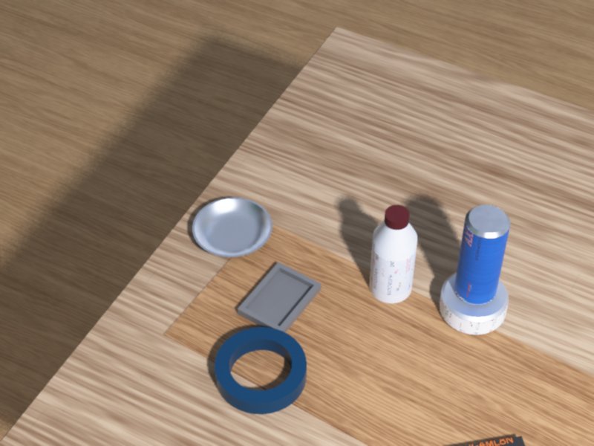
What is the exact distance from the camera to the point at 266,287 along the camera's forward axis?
1.47 metres

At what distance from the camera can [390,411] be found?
134.2 cm

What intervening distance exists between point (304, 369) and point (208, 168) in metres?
1.55

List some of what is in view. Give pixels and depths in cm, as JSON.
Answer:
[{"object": "bottle", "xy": [393, 256], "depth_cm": 138.3}]

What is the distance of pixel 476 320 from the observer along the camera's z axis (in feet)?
4.57

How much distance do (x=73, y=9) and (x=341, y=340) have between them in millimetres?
2159

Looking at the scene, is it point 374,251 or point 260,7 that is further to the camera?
point 260,7

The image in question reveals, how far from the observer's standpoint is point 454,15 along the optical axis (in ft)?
10.72

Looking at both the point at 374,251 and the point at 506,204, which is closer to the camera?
the point at 374,251

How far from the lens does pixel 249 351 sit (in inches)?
55.10

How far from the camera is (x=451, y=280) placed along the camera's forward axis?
4.695 feet

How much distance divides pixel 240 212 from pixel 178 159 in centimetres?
135.3

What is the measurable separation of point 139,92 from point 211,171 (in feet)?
1.21

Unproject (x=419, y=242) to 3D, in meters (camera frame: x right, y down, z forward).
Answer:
(0.166, 0.027, 1.523)

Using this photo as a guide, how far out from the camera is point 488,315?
139.3cm

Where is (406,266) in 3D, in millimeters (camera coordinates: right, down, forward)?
(137, 54, 1403)

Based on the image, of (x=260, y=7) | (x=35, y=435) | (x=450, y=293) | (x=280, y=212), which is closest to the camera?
(x=35, y=435)

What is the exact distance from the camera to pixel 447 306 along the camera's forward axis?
1.41 meters
